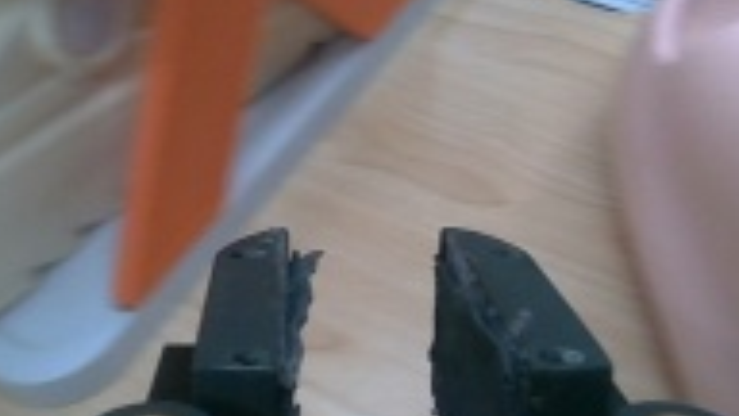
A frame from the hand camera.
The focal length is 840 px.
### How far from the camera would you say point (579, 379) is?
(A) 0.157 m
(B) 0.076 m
B

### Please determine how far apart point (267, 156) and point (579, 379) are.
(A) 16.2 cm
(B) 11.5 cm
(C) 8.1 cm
A

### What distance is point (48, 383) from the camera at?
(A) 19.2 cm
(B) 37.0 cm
A

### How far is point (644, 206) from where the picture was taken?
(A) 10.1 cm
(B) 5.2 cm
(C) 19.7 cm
C

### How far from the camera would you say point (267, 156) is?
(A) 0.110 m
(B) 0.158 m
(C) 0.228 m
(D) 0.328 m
C

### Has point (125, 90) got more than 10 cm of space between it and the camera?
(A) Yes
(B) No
A

